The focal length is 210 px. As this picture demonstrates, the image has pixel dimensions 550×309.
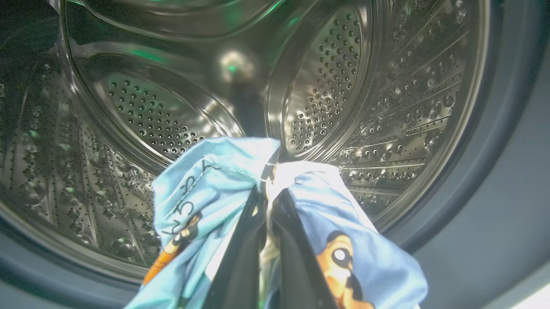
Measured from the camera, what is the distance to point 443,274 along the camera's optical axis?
128 mm

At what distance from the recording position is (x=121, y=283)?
0.590 feet

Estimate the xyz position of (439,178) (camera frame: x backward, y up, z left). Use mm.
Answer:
(-146, -21, -118)

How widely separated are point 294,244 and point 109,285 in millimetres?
199

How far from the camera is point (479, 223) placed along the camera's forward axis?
11.6cm

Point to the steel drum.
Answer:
(150, 107)

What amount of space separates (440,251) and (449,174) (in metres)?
0.052

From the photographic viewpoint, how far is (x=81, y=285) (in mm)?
154

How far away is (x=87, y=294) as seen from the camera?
0.151 meters

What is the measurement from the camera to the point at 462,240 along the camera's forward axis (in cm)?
12.3

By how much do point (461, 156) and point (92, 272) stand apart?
297 mm

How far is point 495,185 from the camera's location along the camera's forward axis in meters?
0.109

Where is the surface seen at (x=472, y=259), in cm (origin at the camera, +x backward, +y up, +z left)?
(-11.5, -6.4, -11.4)

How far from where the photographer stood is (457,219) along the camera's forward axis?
0.427 feet
